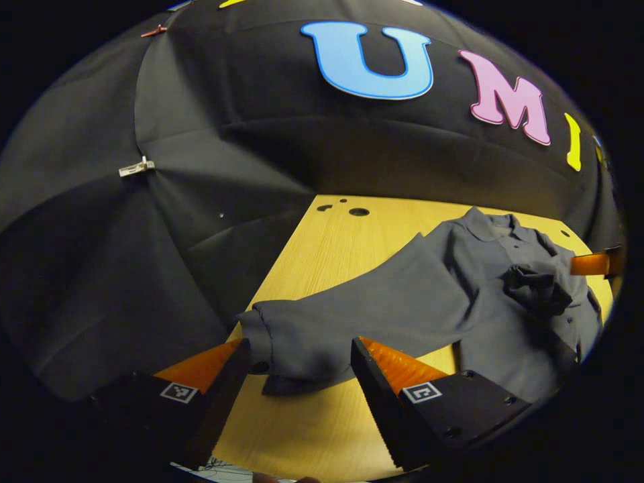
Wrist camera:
Who is nearer to the camera, the surface at (x=405, y=104) or the surface at (x=241, y=288)? The surface at (x=405, y=104).
Who is nearer to the camera, the surface at (x=335, y=218) or the surface at (x=380, y=384)? The surface at (x=380, y=384).
Who is nearer to the camera, the surface at (x=134, y=159) or the surface at (x=256, y=166)? The surface at (x=134, y=159).
Depth reading at the surface at (x=336, y=177)? 0.619m.
How far from the surface at (x=335, y=218) is the surface at (x=241, y=288)? 0.399m.
distance from the surface at (x=405, y=104) to the surface at (x=336, y=177)? 0.324m.
